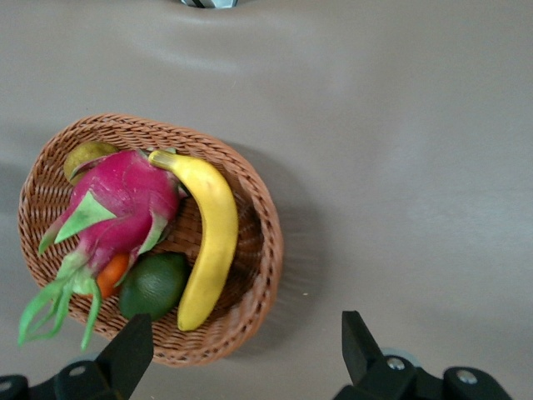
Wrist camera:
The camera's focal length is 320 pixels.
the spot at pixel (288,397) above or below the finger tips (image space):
Below.
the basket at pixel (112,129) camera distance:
371 millimeters.
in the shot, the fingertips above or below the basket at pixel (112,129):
Below.
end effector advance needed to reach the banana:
163 millimeters.
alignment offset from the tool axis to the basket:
Left by 169 millimeters, up by 118 millimeters.
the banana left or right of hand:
Left.
